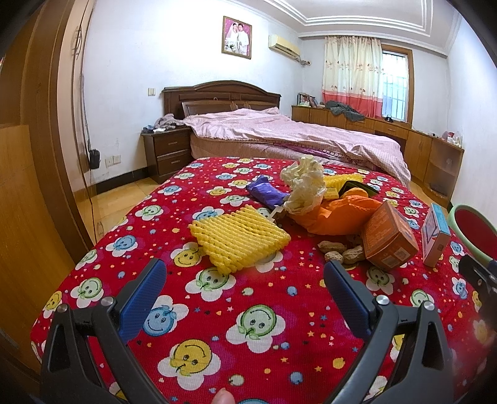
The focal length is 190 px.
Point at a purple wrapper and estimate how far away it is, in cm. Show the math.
Location: (263, 194)
Opposite edges: (259, 202), (272, 185)
Size in pixels = √((272 − 259)² + (202 − 185)²) = 21 px
Actual size ≈ 3.2 cm
Depth = focal length × actual size / size in pixels = 190 × 3.2 / 21 = 29.0 cm
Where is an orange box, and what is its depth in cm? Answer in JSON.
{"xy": [389, 241], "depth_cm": 12.9}
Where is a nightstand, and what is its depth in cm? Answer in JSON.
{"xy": [167, 152], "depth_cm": 169.4}
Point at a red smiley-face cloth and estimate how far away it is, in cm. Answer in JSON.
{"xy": [248, 326], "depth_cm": 11.7}
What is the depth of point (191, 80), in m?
1.87
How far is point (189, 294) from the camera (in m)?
0.14
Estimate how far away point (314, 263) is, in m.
0.17
